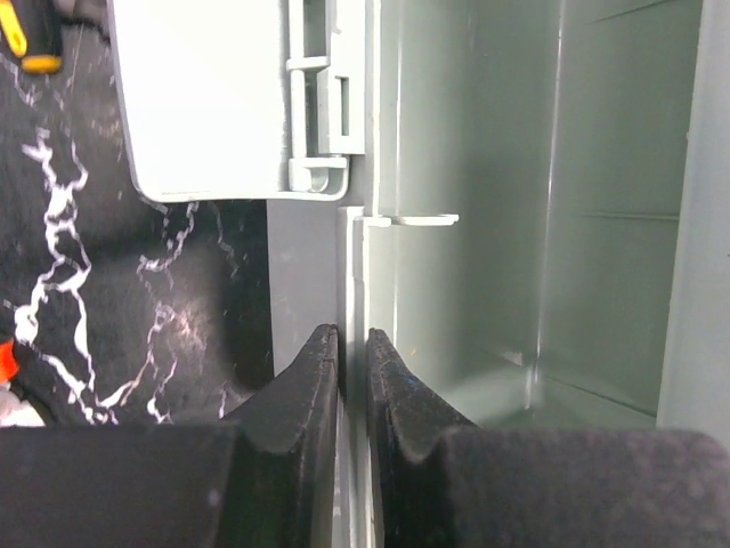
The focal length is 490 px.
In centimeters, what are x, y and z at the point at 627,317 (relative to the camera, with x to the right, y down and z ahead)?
(13.6, 2.3, 25.4)

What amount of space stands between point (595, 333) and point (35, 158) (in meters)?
0.318

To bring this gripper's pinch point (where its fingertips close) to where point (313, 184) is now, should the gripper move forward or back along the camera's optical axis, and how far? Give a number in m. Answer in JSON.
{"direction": "back", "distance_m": 0.022}

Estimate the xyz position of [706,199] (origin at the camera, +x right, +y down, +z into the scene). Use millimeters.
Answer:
(108, -24, 155)

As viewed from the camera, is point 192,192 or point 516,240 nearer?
point 192,192

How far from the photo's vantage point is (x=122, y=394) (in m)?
0.297

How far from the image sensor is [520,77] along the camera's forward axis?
25.8 cm

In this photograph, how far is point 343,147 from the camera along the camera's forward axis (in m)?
0.119

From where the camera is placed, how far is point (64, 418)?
0.937 feet

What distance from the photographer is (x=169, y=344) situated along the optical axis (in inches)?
11.96

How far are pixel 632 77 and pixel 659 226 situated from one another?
0.074 m

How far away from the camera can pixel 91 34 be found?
262 mm

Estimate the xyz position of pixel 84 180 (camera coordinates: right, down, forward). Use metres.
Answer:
(-0.156, -0.052, 0.272)

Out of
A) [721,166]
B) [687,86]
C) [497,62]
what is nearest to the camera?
[721,166]

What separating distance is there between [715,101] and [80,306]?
0.309 meters

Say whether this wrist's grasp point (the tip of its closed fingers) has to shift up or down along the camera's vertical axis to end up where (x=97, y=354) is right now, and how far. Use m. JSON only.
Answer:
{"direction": "down", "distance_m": 0.028}

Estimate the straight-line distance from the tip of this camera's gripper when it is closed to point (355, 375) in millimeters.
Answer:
19

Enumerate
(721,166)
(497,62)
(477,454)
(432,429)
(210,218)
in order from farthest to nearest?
(210,218), (497,62), (721,166), (432,429), (477,454)

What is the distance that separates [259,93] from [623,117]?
201 mm

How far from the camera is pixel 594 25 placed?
0.799 feet

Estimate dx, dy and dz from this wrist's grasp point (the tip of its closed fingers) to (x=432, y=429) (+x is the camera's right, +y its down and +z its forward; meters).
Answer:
(0.014, 0.004, -0.074)

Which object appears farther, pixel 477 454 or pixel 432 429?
pixel 432 429

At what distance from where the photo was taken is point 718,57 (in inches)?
5.79

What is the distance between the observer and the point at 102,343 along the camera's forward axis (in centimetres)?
28.8

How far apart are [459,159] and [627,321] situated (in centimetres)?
12.1

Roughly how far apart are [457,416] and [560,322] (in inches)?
8.97
